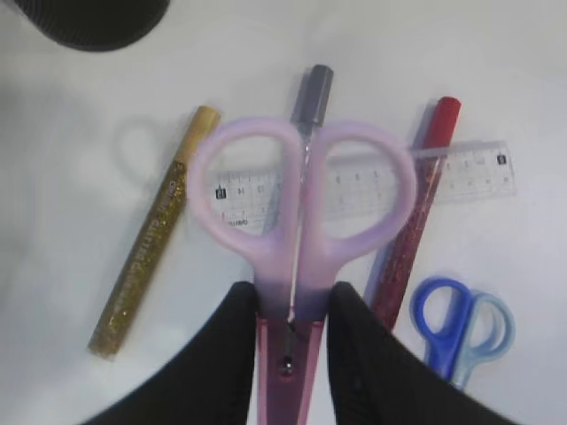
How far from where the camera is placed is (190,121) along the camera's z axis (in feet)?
0.758

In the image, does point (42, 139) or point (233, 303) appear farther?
point (42, 139)

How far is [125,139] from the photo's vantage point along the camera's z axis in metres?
0.226

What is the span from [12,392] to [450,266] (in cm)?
22.7

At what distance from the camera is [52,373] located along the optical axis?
0.684ft

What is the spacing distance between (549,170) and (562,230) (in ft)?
0.114

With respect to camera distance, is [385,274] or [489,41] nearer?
[385,274]

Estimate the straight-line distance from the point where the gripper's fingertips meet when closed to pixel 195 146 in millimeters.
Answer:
125

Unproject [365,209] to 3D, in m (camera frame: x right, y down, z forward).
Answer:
(0.044, 0.006, 0.236)

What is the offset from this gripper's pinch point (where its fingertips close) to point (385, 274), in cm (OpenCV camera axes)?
(5.0, 0.8, 10.5)

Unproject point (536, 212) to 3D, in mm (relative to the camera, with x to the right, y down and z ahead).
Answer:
(142, 8, 247)

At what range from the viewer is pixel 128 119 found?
227 mm

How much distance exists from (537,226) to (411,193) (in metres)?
0.181

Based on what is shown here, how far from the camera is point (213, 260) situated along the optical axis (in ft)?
0.732

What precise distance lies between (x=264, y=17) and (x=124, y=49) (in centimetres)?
7.7

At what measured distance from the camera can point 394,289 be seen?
222 mm

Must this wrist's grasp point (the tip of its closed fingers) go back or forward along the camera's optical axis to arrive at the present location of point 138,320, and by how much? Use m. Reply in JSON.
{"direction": "forward", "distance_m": 0.095}

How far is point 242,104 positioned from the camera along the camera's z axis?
9.27 inches

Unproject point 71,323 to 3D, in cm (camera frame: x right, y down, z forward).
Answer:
(-10.3, 6.1, 21.2)

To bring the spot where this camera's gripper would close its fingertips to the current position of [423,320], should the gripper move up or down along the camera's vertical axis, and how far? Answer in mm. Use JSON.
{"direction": "down", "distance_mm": 32}

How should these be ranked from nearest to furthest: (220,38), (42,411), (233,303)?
(233,303)
(42,411)
(220,38)

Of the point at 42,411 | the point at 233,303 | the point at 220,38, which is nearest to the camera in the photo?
the point at 233,303

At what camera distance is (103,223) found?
0.720ft

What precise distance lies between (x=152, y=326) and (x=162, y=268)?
28 mm

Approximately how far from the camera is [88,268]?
21.6cm

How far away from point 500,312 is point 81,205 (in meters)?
0.227
